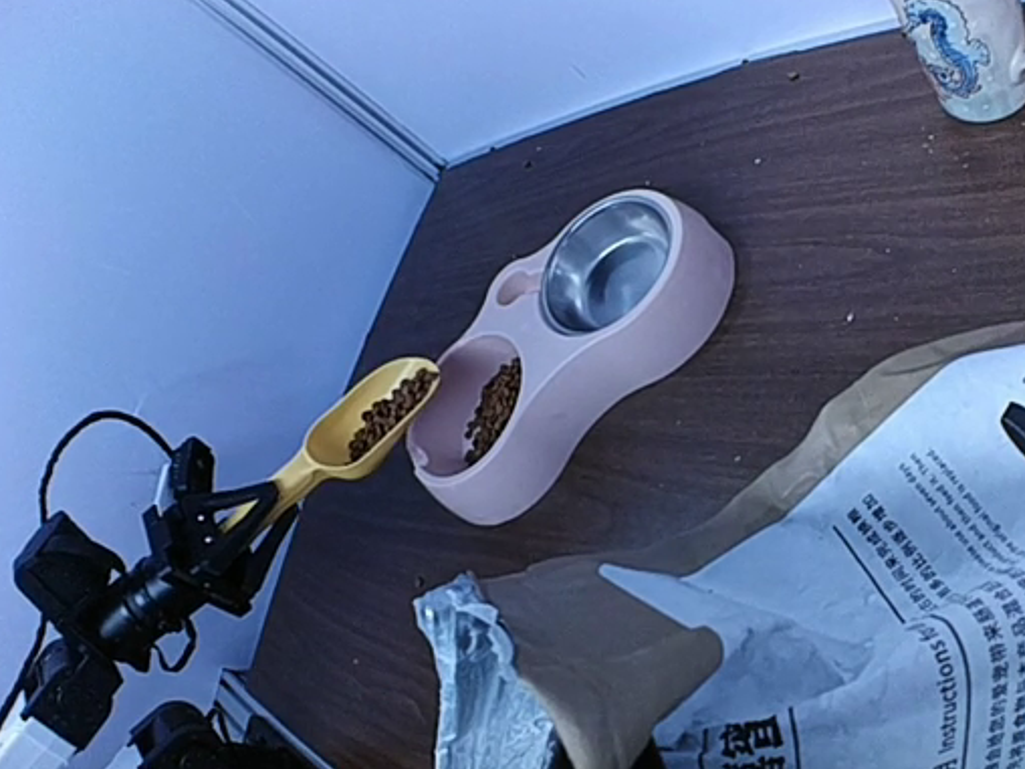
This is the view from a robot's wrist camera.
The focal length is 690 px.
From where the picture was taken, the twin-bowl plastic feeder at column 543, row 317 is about 51.1 centimeters away.
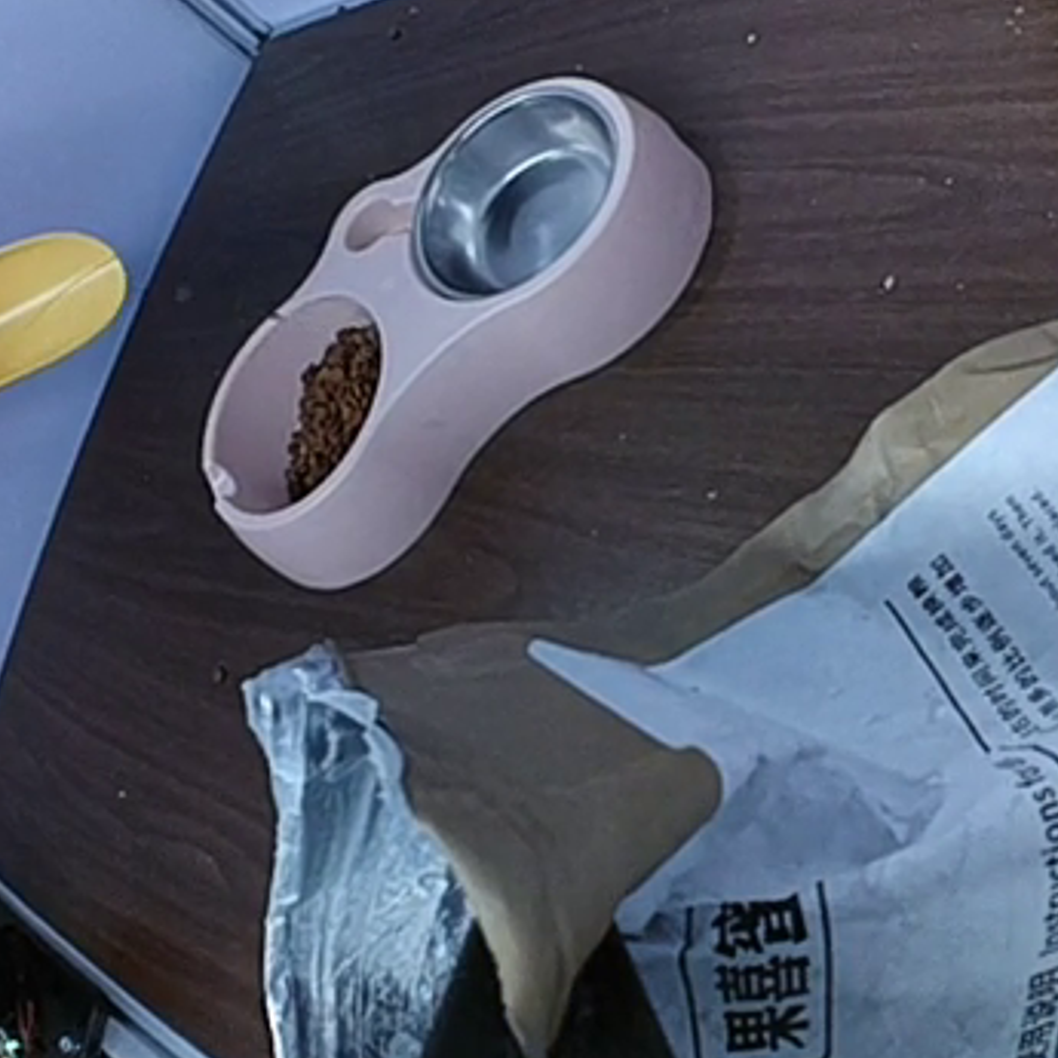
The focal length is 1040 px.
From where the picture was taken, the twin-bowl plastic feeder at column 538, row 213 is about 52.9 centimeters away.
